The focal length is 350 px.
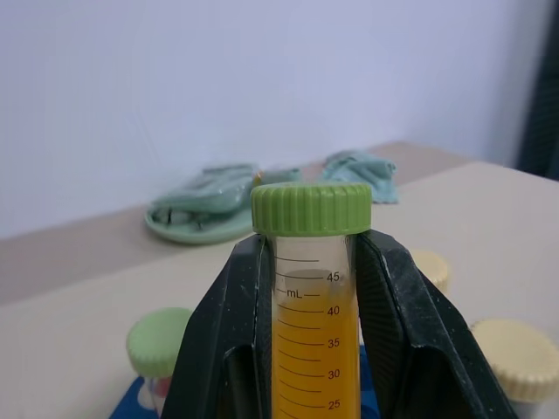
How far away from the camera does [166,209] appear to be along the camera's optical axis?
0.504m

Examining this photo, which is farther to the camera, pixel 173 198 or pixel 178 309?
pixel 173 198

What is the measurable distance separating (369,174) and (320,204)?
0.519 metres

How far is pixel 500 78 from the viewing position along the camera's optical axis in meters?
0.929

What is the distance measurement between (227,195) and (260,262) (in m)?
0.400

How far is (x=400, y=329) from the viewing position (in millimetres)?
61

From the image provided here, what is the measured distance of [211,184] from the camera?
514 mm

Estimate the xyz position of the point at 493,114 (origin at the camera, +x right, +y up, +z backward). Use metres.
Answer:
(0.607, 0.277, -0.969)

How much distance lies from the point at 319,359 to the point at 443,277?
0.119 meters

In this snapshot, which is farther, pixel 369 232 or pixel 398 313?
pixel 369 232

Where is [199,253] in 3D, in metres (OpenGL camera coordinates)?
(-0.101, -0.053, -0.441)

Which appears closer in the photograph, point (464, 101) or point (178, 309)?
point (178, 309)

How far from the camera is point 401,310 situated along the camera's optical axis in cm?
6.3

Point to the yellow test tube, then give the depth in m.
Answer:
(316, 349), 0.095 m

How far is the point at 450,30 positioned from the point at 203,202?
2.345 feet

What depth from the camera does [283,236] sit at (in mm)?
88

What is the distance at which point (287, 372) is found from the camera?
0.098 m

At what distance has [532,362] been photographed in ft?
0.437
